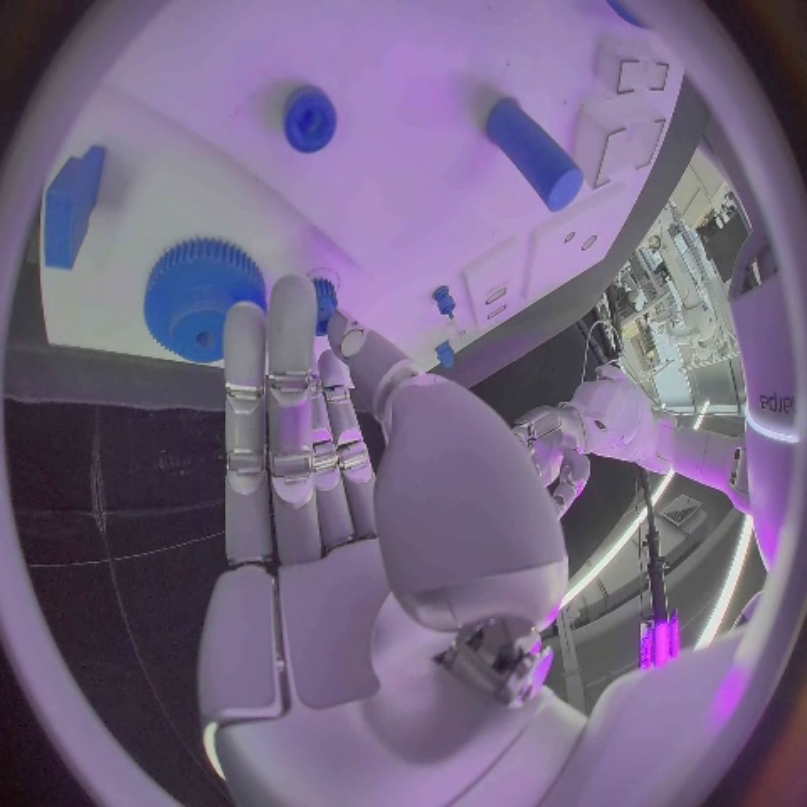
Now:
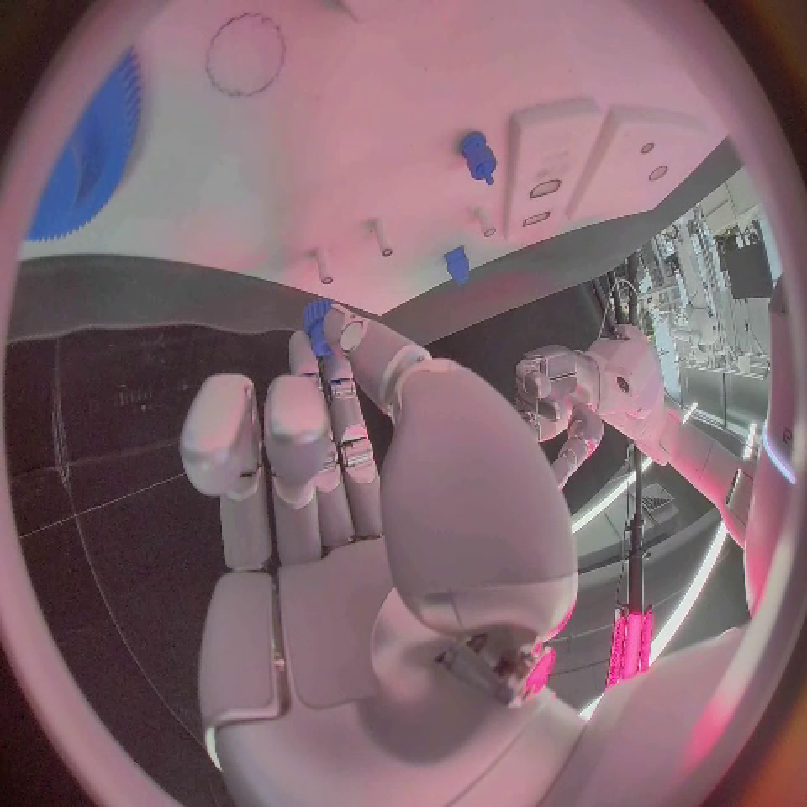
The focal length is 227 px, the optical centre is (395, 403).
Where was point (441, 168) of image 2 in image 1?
[423, 309]
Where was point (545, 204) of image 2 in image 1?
[500, 302]
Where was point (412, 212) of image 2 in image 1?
[408, 333]
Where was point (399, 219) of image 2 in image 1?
[400, 339]
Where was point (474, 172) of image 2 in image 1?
[442, 311]
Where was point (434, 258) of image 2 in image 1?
[428, 350]
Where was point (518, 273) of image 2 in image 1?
[498, 343]
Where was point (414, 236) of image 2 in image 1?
[410, 344]
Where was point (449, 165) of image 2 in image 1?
[428, 306]
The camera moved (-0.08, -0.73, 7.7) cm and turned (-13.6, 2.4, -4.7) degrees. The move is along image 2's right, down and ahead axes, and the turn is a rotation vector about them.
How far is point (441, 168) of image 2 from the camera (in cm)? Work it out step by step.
Match in image 1: (423, 309)
Lens distortion: too large to triangulate
Depth ~ 9.6 cm
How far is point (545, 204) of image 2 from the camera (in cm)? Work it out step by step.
Match in image 1: (500, 302)
Lens distortion: too large to triangulate
Depth ~ 12.4 cm
